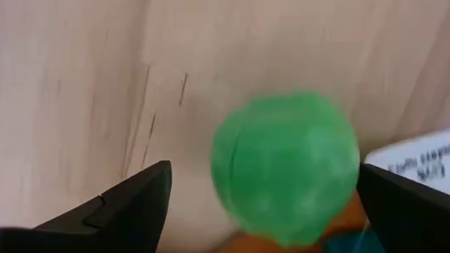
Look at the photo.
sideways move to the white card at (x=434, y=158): 7.4 centimetres right
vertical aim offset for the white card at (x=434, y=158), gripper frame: 0.2 centimetres up
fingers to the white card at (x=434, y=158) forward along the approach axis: 0.8 centimetres
